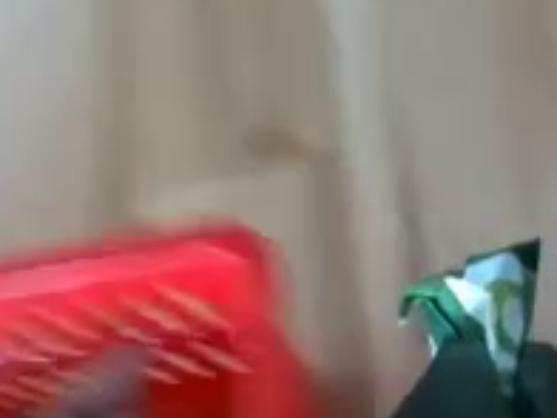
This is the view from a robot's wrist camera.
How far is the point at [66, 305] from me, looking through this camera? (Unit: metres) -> Approx. 0.141 m
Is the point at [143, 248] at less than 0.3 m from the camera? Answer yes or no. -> Yes
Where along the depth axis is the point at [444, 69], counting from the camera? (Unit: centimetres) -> Approx. 18.2 cm
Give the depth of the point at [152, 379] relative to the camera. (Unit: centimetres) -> Approx. 16.7 cm
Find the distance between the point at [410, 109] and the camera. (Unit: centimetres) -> Approx. 18.2 cm
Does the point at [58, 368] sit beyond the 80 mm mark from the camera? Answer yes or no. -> Yes
